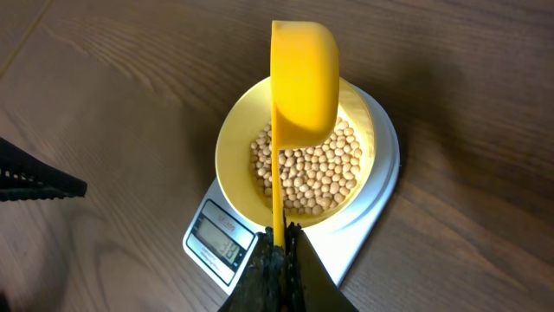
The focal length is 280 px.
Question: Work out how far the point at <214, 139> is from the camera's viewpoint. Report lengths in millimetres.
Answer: 334 mm.

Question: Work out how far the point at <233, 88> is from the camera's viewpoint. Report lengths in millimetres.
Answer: 346 mm.

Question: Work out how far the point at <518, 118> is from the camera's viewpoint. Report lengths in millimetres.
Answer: 218 mm.

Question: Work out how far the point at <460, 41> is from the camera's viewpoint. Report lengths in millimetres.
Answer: 253 mm.

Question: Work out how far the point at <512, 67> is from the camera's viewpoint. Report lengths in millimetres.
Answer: 230 mm.

